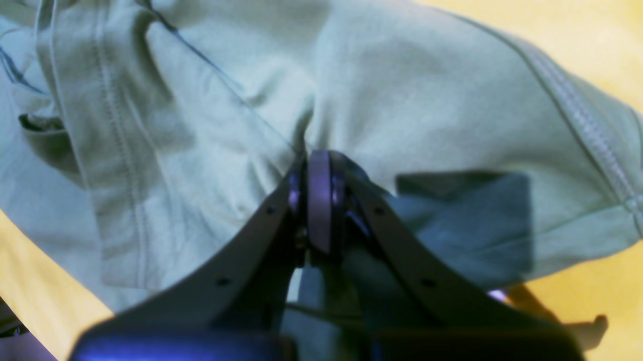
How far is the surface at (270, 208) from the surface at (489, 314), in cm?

6.2 centimetres

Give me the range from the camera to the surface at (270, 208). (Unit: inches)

3.5 inches

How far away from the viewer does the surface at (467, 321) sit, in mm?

50 millimetres

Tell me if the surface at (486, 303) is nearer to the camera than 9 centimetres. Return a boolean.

true

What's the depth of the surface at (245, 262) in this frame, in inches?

2.5 inches

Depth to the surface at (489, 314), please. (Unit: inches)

2.0 inches

